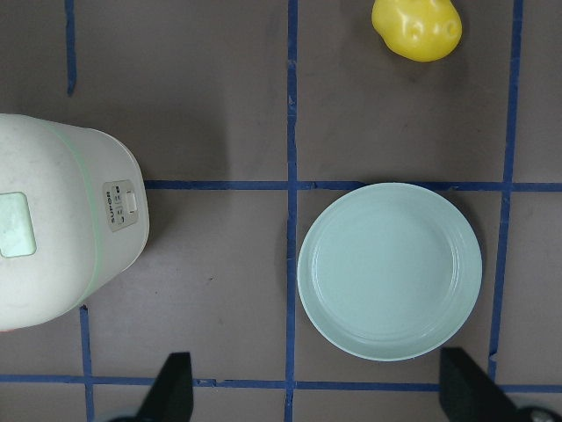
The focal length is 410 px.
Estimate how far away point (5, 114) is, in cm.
29.9
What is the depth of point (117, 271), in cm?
38.3
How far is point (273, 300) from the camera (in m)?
0.48
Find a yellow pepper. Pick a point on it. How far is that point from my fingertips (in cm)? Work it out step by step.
Where the fingertips would meet: pixel (313, 361), depth ≈ 16.0 cm
Yellow pepper: pixel (420, 30), depth ≈ 39.5 cm
Ahead = object depth - fingertip depth = 39.5 - 16.0 = 23.5 cm
Right of the fingertips ≈ 12.0 cm
Down from the fingertips ≈ -23.4 cm
Total distance = sqrt(ahead^2 + right^2 + down^2) = sqrt(23.5^2 + 12.0^2 + (-23.4)^2) = 35.3 cm
